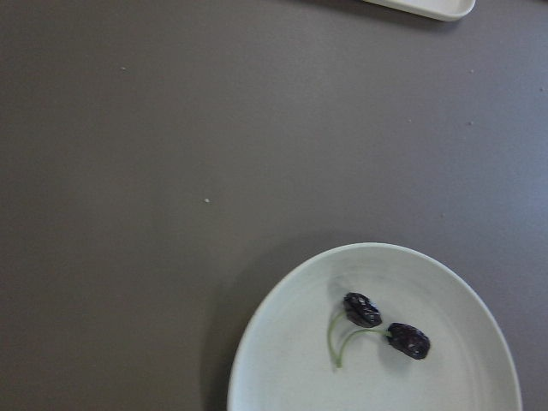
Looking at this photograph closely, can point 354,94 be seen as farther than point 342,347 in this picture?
Yes

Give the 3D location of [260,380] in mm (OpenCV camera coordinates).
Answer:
(-8, 109, 251)

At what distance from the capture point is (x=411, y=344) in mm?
267

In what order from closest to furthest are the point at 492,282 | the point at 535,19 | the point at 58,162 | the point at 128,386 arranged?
the point at 128,386, the point at 58,162, the point at 492,282, the point at 535,19

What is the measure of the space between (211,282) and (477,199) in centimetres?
22.1

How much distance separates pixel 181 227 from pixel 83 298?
7.4cm

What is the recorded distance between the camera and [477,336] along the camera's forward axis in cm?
28.1

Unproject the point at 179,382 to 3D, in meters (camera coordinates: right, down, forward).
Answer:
(-0.059, 0.110, 0.248)

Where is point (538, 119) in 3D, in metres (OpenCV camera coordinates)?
(0.235, -0.078, 0.352)

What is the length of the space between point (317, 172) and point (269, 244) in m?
0.066

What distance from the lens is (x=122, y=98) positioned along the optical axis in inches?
11.07

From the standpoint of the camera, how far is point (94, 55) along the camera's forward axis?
284mm

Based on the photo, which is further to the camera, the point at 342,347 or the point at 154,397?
the point at 342,347

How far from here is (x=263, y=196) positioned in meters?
0.286

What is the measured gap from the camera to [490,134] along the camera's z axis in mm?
338

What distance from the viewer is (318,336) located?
266 mm

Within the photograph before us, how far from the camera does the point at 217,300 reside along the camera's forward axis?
0.865ft

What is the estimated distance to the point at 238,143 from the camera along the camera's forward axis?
0.954ft

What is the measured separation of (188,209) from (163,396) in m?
0.119

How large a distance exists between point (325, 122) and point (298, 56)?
0.060 metres

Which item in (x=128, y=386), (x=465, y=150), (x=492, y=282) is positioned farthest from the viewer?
(x=465, y=150)

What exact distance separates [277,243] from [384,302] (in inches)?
3.37

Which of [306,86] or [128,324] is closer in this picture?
[128,324]
